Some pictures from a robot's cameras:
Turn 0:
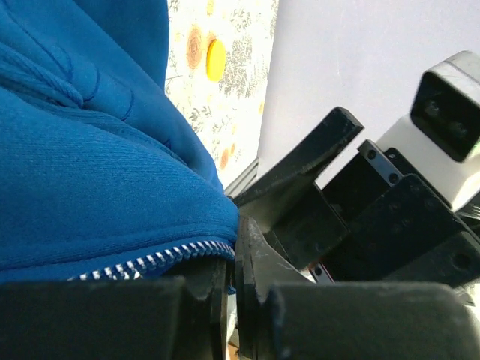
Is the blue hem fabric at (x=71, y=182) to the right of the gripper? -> Nope
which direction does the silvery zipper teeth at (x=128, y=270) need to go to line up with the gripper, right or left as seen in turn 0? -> right
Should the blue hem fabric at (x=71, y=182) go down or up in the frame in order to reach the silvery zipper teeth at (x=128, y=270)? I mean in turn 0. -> down
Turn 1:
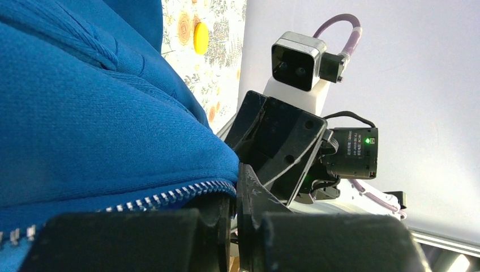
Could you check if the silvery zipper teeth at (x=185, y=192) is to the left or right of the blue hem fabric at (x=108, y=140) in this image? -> right
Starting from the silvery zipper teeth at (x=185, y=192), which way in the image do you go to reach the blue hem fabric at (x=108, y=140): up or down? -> up
